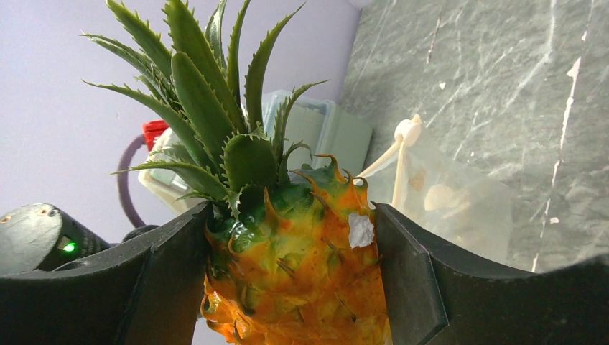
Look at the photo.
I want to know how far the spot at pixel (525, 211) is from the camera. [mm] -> ~339 millimetres
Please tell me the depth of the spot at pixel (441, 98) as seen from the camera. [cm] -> ~48.7 centimetres
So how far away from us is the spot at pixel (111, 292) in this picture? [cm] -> ~6.6 centimetres
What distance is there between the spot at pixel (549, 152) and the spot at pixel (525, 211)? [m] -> ~0.068 metres
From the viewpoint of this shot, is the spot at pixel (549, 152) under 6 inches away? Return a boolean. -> false
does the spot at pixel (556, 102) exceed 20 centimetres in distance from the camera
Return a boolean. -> true
